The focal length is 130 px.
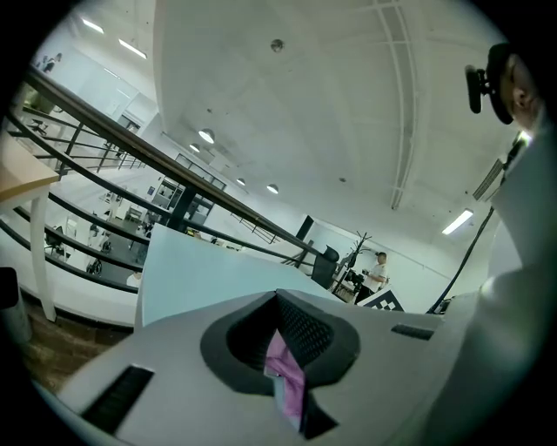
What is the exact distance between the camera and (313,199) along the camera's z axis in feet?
16.849

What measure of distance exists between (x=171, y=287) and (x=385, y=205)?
5248 mm

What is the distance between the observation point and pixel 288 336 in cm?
8.2

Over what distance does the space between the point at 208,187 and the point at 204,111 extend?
15.579 feet

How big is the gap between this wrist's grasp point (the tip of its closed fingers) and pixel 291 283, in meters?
0.765

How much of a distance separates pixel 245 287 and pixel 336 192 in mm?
5003

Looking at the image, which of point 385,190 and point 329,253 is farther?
point 385,190

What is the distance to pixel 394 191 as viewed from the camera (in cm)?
287.0

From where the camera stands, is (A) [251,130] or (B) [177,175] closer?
(B) [177,175]

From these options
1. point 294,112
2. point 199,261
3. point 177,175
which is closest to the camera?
point 199,261

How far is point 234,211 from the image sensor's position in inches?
30.80

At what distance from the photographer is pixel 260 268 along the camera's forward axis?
29.21 inches

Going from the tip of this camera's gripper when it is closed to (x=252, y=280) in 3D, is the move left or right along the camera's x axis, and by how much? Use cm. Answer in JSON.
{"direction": "left", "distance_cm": 12.1}

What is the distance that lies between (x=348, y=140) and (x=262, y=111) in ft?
7.636

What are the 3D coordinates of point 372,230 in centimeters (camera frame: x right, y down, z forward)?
(317.4, 27.1, 390.4)

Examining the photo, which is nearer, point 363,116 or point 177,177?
point 177,177

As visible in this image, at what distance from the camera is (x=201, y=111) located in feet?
10.348

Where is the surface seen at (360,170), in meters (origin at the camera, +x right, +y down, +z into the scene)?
(2.325, -1.474, 3.216)

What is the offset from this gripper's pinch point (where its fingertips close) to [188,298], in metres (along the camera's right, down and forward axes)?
(-0.218, 0.125, 0.137)

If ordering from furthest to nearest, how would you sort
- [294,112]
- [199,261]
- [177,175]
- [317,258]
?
[294,112], [317,258], [177,175], [199,261]

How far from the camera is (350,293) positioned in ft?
8.933

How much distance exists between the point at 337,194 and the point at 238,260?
15.833 ft

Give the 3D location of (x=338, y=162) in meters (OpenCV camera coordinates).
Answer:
(1.730, -1.739, 3.424)

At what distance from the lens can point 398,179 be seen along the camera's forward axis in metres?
2.531

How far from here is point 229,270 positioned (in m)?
0.506

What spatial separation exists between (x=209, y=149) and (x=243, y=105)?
352.1cm

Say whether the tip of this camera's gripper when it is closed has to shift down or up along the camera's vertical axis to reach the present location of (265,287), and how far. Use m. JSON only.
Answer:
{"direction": "down", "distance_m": 0.233}
